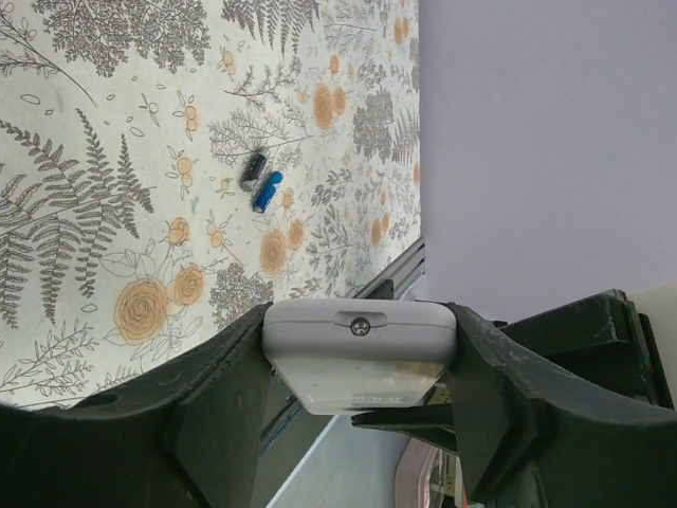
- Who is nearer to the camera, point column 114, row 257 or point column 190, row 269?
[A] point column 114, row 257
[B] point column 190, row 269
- [A] point column 114, row 257
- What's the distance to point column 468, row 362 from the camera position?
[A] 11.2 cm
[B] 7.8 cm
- [A] 11.2 cm
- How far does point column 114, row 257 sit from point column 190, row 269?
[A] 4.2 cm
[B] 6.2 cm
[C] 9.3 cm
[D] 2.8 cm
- [B] 6.2 cm
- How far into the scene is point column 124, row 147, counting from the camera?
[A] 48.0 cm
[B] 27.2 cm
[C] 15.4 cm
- [B] 27.2 cm
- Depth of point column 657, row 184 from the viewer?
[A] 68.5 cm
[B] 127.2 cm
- [A] 68.5 cm
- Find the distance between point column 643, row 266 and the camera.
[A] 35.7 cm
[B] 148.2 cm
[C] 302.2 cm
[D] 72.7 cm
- [D] 72.7 cm
